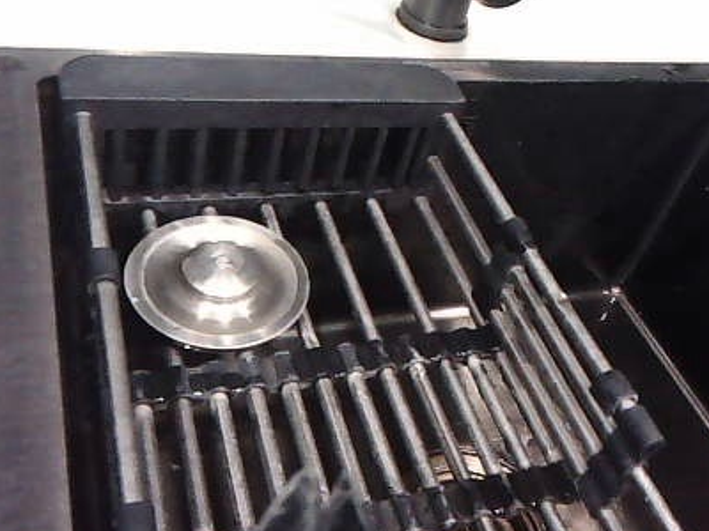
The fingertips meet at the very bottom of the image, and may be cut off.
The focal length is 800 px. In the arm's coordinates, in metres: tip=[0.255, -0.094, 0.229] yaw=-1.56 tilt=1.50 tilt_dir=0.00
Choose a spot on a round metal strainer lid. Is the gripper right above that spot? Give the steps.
Round metal strainer lid: pixel (217, 282)
Going straight down, the gripper lands: below the image
Offset right in the image ≈ -0.048 m
Offset up in the image ≈ 0.231 m
Image right, in the arm's axes = (cos(yaw), sin(yaw)) = (cos(-1.56), sin(-1.56)) = (0.011, -1.000)
Image up, in the arm's axes = (-sin(yaw), cos(yaw)) = (1.000, 0.011)
Move = offset right · image right + offset up · image up = -0.048 · (0.011, -1.000) + 0.231 · (1.000, 0.011) = (0.230, 0.051) m
Goal = tip + move = (0.255, -0.094) + (0.230, 0.051) = (0.485, -0.043) m
Distance to move = √(0.230² + 0.051²) = 0.236 m
Lined up (within 0.02 m)? 0.236 ≥ 0.02, so no
